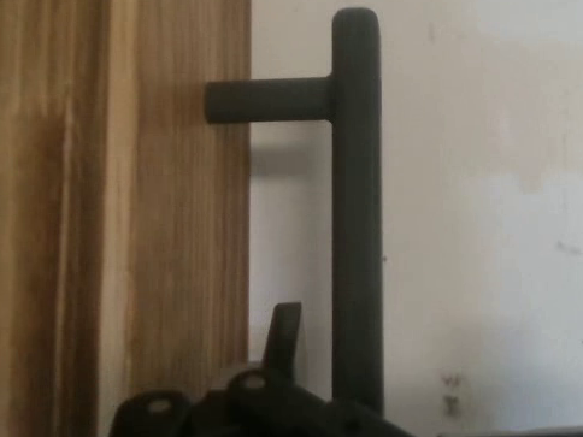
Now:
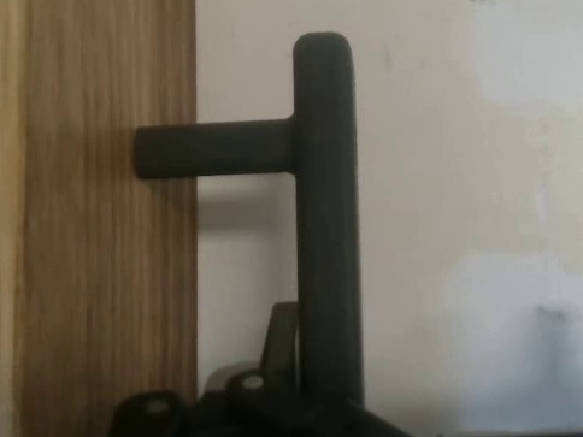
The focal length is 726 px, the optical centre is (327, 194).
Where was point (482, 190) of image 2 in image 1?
[510, 146]
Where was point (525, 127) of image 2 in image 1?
[549, 92]
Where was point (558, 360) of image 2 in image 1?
[572, 289]
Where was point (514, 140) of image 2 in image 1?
[539, 103]
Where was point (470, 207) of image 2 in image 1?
[500, 160]
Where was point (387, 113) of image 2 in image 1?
[430, 79]
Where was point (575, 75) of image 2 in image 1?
out of view
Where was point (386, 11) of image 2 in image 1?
out of view
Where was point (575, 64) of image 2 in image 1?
out of view
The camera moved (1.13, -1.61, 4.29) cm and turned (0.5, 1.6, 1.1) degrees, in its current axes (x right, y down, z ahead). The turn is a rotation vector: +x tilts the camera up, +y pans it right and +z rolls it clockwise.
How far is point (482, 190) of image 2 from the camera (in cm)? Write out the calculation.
Same point in image 1: (510, 146)
Lens distortion: small
Without the rotation = (510, 146) rotated by (-0.5, -1.6, -1.1) degrees = (488, 149)
Shift in y = 149 - 190 = -41 px
Pixels from centre = 149 - 194 = -45 px
Depth = (focal length * move down - pixels from centre * move ahead) / shift = (726 * (-1.61) - (-45) * 4.29) / (-41) = (-1168.86 - (-193.05)) / (-41) = -975.81 / (-41) = 23.8 cm
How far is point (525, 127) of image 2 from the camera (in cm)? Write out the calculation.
Same point in image 1: (549, 92)
Lens distortion: small
Without the rotation = (549, 92) rotated by (-0.5, -1.6, -1.1) degrees = (525, 95)
Shift in y = 95 - 127 = -32 px
Pixels from centre = 95 - 194 = -99 px
Depth = (focal length * move down - pixels from centre * move ahead) / shift = (726 * (-1.61) - (-99) * 4.29) / (-32) = (-1168.86 - (-424.71)) / (-32) = -744.15 / (-32) = 23.3 cm
